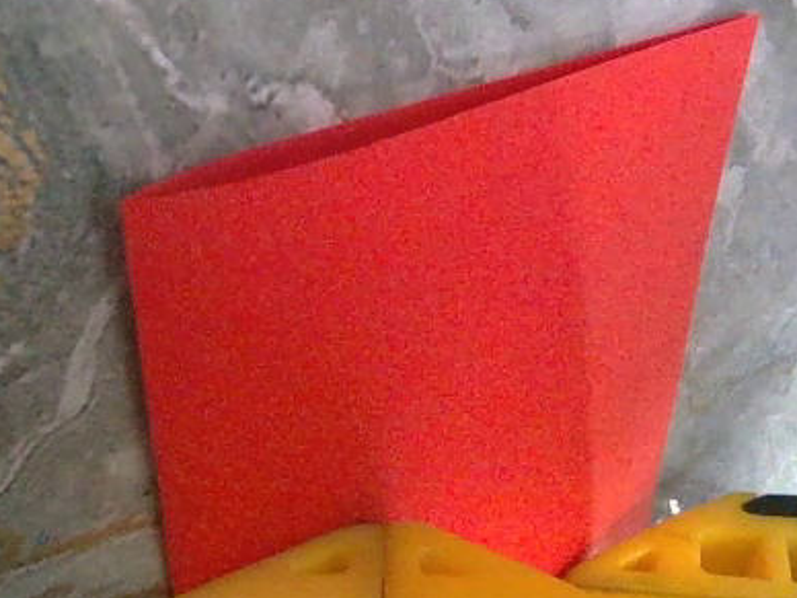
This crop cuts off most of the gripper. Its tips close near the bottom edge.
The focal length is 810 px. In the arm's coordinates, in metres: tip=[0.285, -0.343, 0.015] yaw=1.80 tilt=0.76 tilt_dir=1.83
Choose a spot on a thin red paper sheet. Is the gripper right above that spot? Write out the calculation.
Thin red paper sheet: at (411, 315)
Going straight down, the gripper lands at: (370, 564)
Offset right in the image ≈ 0.004 m
Offset up in the image ≈ 0.032 m
Image right, in the arm's axes = (cos(yaw), sin(yaw)) = (cos(1.80), sin(1.80)) = (-0.227, 0.974)
Image up, in the arm's axes = (-sin(yaw), cos(yaw)) = (-0.974, -0.227)
Move = offset right * image right + offset up * image up = 0.004 * (-0.227, 0.974) + 0.032 * (-0.974, -0.227) = (-0.032, -0.003) m
Goal = tip + move = (0.285, -0.343) + (-0.032, -0.003) = (0.253, -0.346) m
Length of the move = sqrt((-0.032)^2 + (-0.003)^2) = 0.032 m
Lined up (within 0.02 m)? 0.032 >= 0.02, so no
